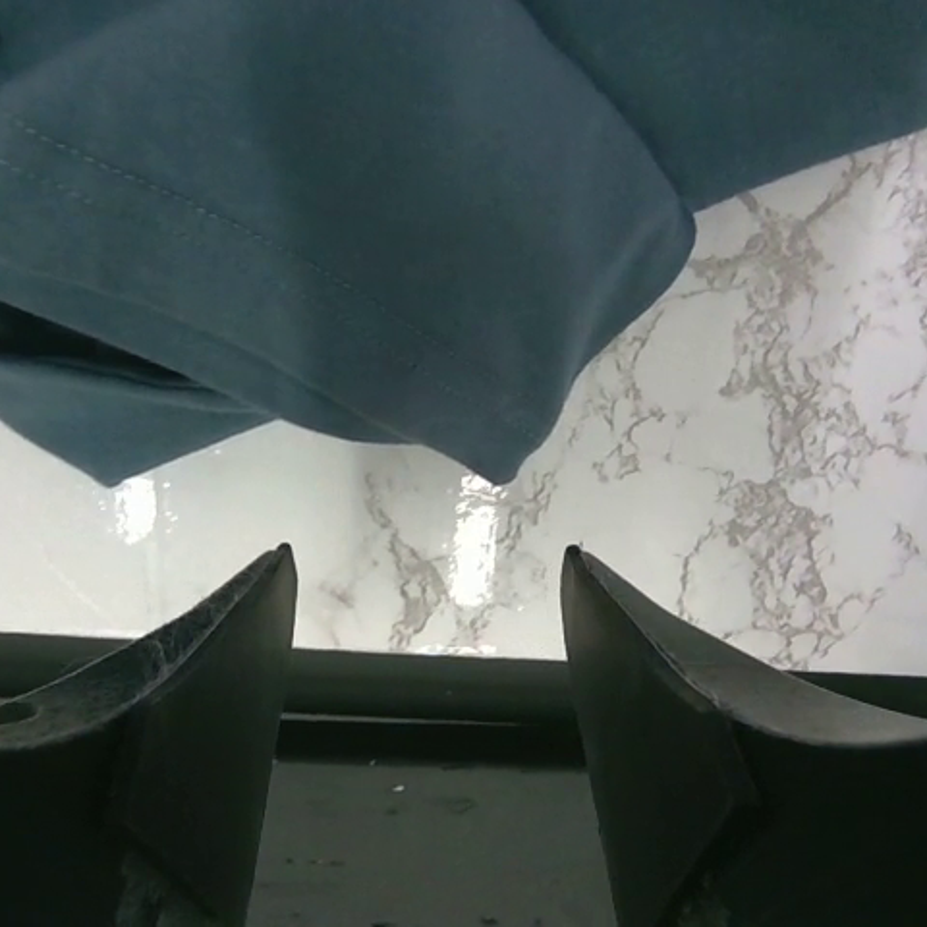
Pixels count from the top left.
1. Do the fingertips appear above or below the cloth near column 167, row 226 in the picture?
below
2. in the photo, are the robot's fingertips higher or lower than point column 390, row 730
higher
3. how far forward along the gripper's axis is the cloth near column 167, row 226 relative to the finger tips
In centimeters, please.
2.6 centimeters
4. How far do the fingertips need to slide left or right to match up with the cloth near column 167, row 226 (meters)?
0.041 meters to the left
